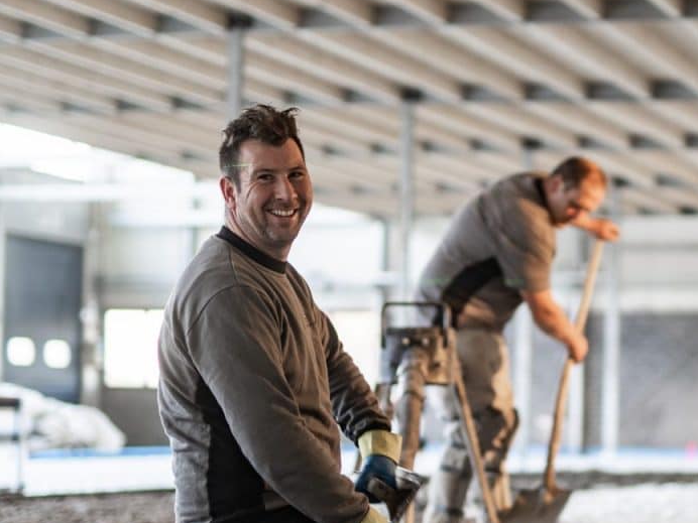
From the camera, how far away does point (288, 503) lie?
3.75 metres

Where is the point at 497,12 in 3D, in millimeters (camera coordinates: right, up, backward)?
(1229, 2051, -12607)

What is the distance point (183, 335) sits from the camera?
12.4ft

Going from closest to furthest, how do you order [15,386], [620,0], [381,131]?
1. [620,0]
2. [381,131]
3. [15,386]

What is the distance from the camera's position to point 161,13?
45.3 feet

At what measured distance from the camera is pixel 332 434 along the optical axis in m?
3.95

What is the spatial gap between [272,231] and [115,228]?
24.2 metres

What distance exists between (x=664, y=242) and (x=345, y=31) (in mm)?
13235

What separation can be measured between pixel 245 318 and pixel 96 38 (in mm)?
10838

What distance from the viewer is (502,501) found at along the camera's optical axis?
741 centimetres

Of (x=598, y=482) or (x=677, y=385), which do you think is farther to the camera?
(x=677, y=385)

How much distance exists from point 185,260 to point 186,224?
71 centimetres

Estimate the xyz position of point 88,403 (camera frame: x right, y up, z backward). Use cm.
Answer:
(-447, -247, -2675)

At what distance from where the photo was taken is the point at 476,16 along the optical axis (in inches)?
510

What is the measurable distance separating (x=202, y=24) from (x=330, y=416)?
9914 millimetres

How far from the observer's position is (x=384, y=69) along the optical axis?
14.8 metres

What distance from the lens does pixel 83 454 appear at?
2184cm

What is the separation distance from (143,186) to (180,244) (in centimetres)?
804

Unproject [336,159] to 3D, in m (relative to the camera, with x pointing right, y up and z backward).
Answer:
(-0.16, 1.37, -20.74)

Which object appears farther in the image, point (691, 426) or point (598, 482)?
point (691, 426)

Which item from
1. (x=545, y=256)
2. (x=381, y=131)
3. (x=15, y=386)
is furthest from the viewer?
(x=15, y=386)

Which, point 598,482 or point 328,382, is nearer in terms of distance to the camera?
point 328,382

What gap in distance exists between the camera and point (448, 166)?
20900 millimetres
